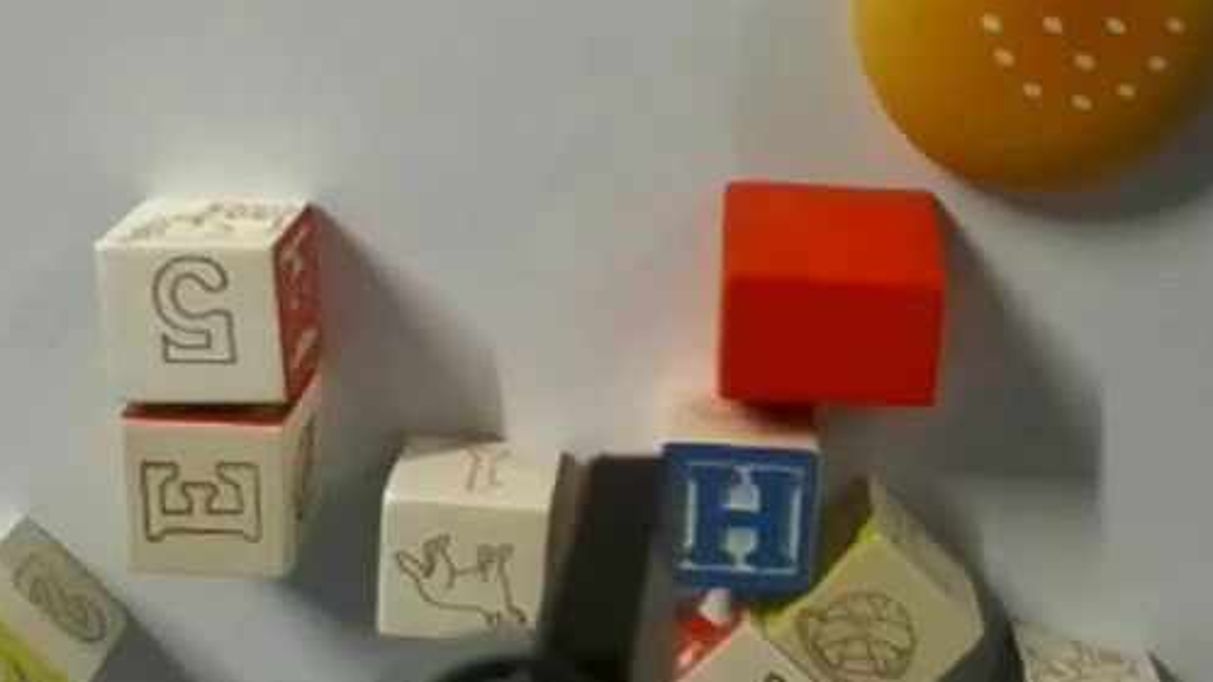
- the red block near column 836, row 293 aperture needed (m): 0.04
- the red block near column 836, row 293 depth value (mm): 312
